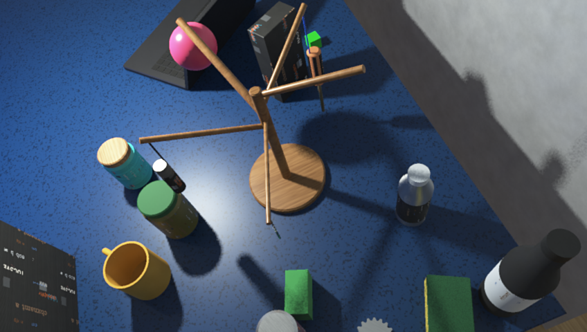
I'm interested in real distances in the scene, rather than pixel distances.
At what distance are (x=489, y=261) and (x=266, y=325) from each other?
35.8cm

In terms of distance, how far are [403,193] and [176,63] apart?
0.624 m

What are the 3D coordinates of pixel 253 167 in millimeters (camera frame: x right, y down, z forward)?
(-75, 3, 761)

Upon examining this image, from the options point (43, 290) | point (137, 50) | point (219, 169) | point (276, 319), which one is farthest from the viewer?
point (137, 50)

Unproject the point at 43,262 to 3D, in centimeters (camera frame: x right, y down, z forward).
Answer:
(-40.3, 15.6, 65.2)

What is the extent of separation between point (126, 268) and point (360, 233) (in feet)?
1.319

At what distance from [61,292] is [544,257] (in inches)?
27.42

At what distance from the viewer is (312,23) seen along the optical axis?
37.59 inches

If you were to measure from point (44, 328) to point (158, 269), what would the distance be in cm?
17.4

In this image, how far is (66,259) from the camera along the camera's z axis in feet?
2.339

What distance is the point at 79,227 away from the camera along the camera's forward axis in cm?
77.4

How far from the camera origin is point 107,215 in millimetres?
778

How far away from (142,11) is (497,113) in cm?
94.9

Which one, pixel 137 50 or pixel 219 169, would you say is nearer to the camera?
pixel 219 169

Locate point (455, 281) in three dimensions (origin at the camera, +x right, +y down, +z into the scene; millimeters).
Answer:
(233, 167, 582)

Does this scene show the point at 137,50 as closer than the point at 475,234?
No

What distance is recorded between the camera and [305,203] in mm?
706

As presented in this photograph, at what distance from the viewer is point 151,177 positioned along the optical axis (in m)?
0.806

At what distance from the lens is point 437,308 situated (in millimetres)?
569

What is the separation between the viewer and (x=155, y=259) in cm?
65.2

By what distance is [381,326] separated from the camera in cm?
57.9

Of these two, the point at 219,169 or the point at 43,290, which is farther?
the point at 219,169

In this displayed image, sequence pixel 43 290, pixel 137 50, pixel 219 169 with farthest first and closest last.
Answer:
pixel 137 50 → pixel 219 169 → pixel 43 290
